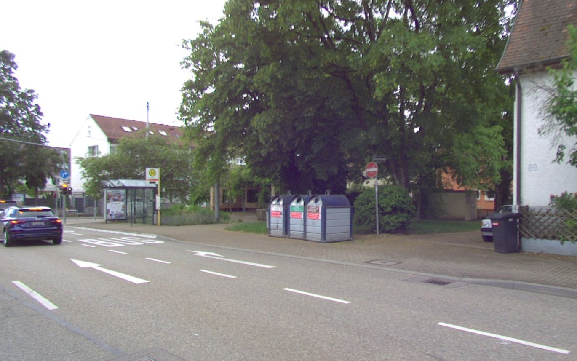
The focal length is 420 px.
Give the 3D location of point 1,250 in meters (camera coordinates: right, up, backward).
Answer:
(-10.55, -2.52, -16.20)

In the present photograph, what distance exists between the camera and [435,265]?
9985mm

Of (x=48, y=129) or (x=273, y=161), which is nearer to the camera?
(x=273, y=161)

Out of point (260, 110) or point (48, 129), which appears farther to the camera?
point (48, 129)

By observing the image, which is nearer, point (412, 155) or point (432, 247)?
point (432, 247)

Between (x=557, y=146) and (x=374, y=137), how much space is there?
23.1 ft

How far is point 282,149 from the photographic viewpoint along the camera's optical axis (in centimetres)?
2126

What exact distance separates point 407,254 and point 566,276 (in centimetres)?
490

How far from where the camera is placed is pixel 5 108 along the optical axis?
46.1m

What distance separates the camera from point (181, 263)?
37.9ft

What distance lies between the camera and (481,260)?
33.3ft

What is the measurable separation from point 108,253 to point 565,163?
46.8ft

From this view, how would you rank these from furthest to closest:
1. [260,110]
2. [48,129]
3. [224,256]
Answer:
[48,129], [260,110], [224,256]

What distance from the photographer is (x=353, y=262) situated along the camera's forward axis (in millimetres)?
10810

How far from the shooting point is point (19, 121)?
45617 mm

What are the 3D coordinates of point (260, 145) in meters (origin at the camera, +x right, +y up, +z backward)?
(-1.15, 1.43, -17.73)

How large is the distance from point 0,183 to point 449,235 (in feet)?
155

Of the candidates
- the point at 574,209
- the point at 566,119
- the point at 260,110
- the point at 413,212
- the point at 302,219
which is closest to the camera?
the point at 566,119

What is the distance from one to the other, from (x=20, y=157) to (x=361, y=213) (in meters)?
43.0

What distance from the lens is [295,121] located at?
59.7ft

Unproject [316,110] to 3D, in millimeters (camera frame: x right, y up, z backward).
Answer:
(1162, 2767, -17226)

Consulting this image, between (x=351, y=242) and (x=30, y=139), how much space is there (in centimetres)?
4217

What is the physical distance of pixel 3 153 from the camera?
43.3 m
